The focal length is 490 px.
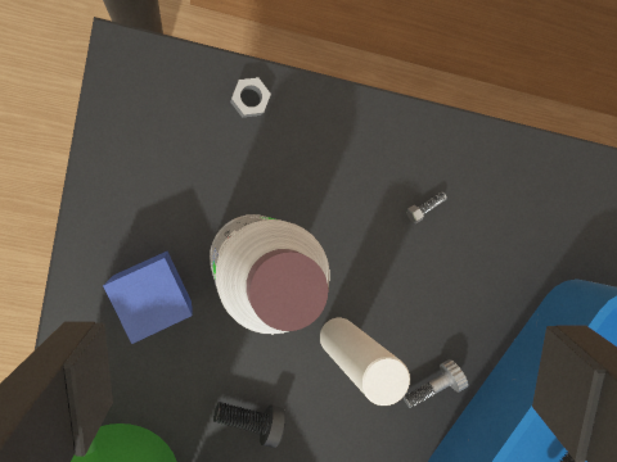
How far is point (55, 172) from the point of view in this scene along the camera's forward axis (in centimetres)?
107.7

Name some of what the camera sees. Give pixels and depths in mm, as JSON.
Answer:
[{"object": "cylinder", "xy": [365, 362], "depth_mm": 232}, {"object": "nut", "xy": [255, 86], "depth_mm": 272}, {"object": "block", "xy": [148, 297], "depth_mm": 242}, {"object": "tray", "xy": [519, 363], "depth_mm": 316}, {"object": "bolt", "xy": [255, 421], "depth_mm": 278}, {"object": "bottle", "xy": [269, 273], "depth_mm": 181}]

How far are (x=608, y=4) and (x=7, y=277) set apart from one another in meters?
1.294

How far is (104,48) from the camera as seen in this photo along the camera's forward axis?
10.21 inches

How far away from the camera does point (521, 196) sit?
327 mm

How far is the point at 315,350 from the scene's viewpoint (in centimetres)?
30.0

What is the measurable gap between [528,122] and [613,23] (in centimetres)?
46.1

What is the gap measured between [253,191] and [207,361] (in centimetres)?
10.4

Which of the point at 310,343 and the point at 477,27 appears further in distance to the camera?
the point at 477,27

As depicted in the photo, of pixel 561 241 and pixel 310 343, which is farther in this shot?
pixel 561 241

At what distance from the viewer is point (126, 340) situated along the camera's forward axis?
0.273m

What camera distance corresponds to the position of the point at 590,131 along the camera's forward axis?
4.607ft

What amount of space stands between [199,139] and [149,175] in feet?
0.115

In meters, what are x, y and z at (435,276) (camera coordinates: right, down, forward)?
(0.079, 0.029, 0.316)

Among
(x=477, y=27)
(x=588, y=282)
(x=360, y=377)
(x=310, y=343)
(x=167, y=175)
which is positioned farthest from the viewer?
(x=477, y=27)

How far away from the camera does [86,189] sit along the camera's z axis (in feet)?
0.859

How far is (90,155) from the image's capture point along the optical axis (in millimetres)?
261

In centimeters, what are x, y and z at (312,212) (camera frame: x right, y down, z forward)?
(0.2, -1.1, 29.4)
